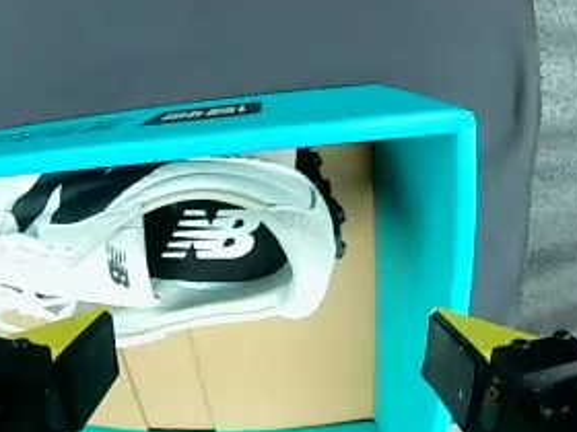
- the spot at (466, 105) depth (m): 0.282
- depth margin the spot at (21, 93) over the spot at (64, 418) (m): 0.184
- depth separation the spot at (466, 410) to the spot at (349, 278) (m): 0.234
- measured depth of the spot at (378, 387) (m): 0.347
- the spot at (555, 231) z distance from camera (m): 0.326
